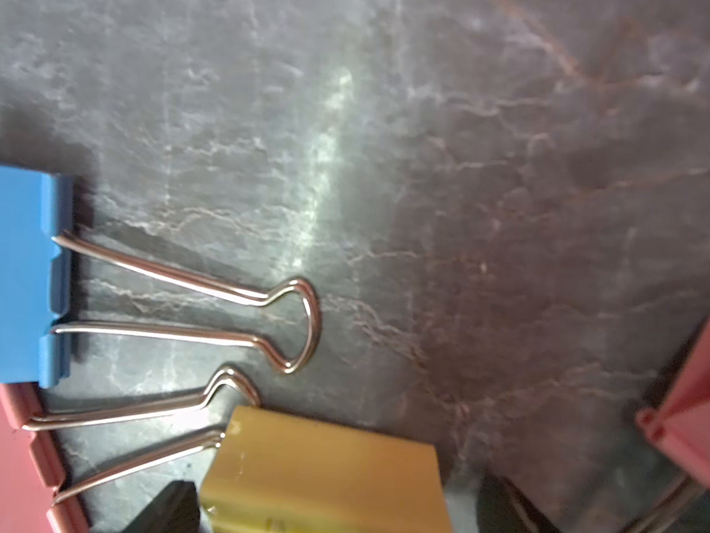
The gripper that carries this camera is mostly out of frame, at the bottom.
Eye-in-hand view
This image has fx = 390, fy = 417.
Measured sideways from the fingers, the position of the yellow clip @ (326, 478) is 2 mm to the left.
